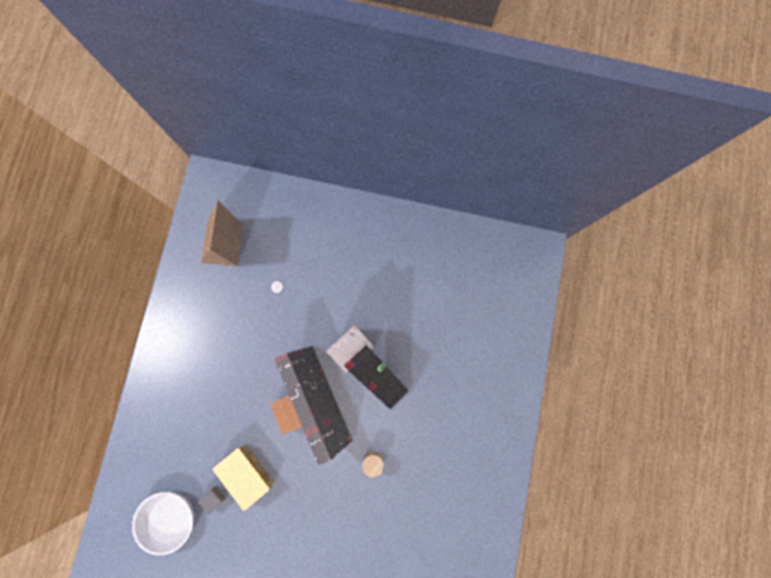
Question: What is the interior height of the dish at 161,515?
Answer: 0.025 m

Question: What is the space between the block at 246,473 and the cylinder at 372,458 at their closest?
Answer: 0.148 m

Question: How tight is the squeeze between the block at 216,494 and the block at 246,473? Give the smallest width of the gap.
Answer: 0.025 m

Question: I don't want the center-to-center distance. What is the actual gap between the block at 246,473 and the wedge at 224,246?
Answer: 0.298 m

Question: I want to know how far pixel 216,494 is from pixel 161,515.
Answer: 0.100 m

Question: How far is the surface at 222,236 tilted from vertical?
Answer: 0 degrees

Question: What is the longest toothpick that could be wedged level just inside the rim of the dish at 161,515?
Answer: 0.085 m

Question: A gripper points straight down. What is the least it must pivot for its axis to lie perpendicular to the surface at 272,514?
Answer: 0 degrees

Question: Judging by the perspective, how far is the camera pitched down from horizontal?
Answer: 83 degrees

